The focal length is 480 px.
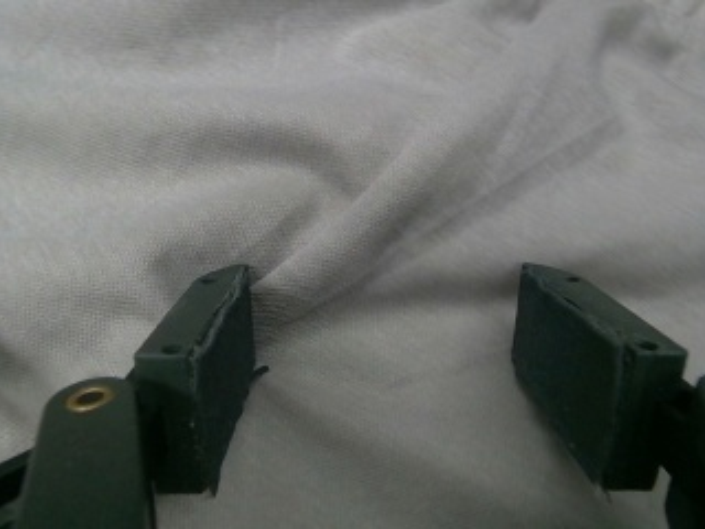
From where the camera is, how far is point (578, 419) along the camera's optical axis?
0.281 ft

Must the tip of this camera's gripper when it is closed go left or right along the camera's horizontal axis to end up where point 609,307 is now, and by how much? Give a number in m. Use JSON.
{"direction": "right", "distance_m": 0.040}

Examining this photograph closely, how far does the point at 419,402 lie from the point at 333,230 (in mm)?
48

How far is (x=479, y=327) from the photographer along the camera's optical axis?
0.13 m

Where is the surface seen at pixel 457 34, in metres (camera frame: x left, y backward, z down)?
(-0.037, -0.171, -0.082)

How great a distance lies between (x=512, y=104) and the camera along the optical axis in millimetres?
154

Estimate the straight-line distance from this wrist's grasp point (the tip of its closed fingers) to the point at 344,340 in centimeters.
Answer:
2.0

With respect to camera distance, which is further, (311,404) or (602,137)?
(602,137)

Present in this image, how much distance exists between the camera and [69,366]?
107 millimetres

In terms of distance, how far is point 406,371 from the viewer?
12.0 cm

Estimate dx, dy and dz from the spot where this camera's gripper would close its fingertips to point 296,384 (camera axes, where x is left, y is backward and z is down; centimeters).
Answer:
(2.0, -0.4, 2.3)

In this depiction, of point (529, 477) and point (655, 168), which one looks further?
point (655, 168)

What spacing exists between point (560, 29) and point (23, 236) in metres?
0.18

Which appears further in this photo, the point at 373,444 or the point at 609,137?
the point at 609,137

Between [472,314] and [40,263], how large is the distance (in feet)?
0.36

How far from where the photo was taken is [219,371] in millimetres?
82

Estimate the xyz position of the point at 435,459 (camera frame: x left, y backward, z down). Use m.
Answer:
(-0.018, -0.104, 0.042)

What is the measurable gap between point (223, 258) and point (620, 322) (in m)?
0.09

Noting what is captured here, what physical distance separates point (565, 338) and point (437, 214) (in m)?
0.06

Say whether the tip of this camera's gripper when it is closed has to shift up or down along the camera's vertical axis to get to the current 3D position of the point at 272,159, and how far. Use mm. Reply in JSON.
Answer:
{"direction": "up", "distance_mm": 37}

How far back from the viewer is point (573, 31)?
0.17 meters

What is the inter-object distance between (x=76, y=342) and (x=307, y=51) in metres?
0.12

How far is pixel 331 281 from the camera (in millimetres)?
124

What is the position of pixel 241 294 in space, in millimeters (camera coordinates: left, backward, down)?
(22, -95, 6)

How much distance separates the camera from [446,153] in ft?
0.45
